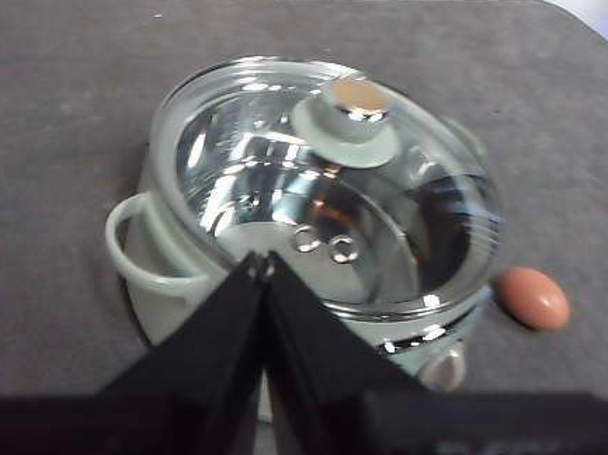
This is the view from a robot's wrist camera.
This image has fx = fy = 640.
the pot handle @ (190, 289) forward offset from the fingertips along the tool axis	180 mm
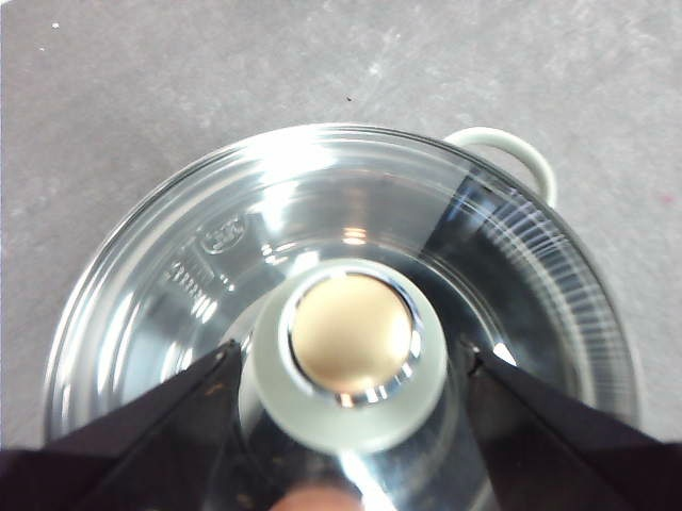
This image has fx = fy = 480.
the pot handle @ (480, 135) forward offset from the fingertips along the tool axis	163 mm
